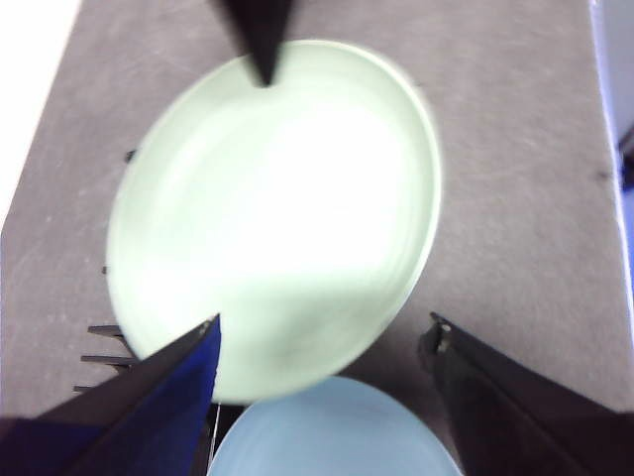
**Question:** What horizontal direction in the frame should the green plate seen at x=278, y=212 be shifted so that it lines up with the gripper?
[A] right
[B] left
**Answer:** A

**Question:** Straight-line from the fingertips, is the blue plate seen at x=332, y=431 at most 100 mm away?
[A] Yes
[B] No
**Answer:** B

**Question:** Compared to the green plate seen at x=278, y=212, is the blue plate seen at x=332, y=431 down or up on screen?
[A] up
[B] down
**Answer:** B

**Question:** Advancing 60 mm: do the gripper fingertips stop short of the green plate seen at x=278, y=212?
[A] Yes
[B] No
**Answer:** A

